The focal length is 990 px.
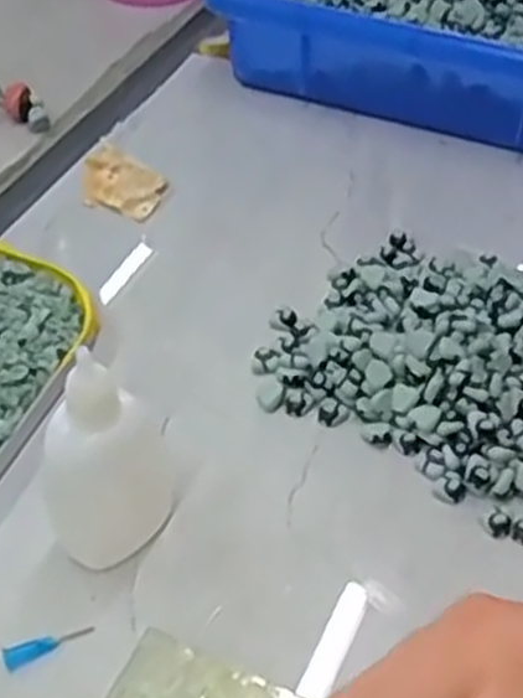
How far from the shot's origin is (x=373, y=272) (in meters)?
0.45

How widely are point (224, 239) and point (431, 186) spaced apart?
0.11 metres

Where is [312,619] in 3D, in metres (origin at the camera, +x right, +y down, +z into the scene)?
(0.018, 0.093, 0.340)

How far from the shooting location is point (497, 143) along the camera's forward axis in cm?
53.6

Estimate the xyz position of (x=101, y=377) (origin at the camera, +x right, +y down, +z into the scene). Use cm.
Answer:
(-5.0, 0.9, 31.3)

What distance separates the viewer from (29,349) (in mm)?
412

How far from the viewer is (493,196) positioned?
511mm

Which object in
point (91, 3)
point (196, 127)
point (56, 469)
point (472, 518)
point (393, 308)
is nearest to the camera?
point (56, 469)

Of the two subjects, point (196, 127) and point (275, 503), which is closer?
point (275, 503)

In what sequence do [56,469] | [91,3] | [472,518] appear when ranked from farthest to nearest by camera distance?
[91,3], [472,518], [56,469]

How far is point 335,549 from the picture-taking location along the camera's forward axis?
364mm

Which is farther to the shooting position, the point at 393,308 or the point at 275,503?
the point at 393,308

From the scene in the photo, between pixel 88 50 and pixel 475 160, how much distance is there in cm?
26.5

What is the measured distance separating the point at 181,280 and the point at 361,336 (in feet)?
0.31

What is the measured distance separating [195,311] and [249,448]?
81 millimetres

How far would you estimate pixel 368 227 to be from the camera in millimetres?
488

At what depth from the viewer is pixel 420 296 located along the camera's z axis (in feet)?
1.42

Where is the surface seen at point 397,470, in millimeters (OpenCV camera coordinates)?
(53, 48, 386)

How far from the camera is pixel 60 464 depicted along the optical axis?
1.072 ft

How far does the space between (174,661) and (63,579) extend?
0.05m

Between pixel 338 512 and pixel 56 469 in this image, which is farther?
pixel 338 512

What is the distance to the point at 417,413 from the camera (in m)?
0.39

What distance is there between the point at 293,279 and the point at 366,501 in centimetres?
12.5
